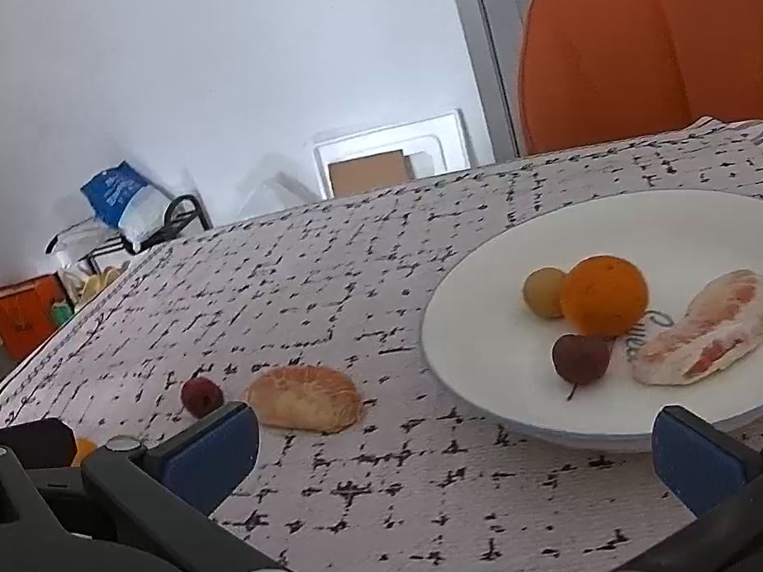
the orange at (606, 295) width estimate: 1.6 in
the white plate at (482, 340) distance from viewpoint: 12.0 in
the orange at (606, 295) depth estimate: 11.2 in
